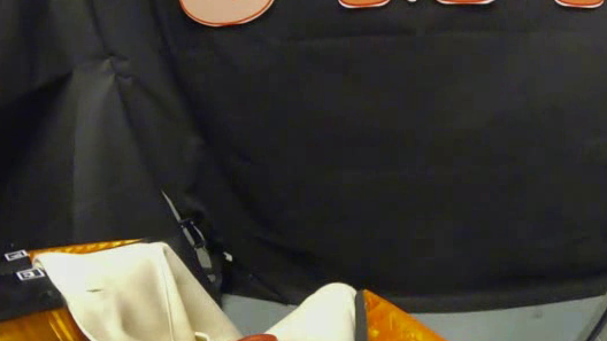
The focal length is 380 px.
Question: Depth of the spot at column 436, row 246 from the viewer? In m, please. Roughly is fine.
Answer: Approx. 0.90 m.

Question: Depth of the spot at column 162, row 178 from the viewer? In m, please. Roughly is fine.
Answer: Approx. 0.99 m.

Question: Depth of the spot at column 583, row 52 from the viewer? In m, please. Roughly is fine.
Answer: Approx. 0.59 m.

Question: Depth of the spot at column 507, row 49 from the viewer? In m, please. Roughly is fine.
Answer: Approx. 0.64 m.

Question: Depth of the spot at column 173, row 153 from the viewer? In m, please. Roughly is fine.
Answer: Approx. 0.96 m.

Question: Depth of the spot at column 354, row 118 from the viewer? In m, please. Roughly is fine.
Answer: Approx. 0.80 m.

